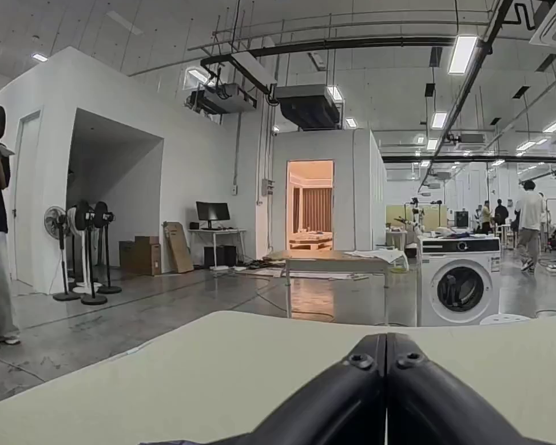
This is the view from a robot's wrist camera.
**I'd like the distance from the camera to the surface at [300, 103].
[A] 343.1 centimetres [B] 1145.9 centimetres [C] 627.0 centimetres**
[C]

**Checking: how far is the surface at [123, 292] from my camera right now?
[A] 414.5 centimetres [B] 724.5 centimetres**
[A]

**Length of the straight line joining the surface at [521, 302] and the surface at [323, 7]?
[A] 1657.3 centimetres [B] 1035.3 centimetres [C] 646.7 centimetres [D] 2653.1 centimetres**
[C]

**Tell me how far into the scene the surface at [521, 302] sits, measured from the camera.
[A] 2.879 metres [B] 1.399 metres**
[A]

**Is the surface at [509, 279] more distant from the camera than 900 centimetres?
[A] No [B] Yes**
[A]

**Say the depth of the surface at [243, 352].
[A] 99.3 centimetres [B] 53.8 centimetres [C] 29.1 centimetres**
[A]

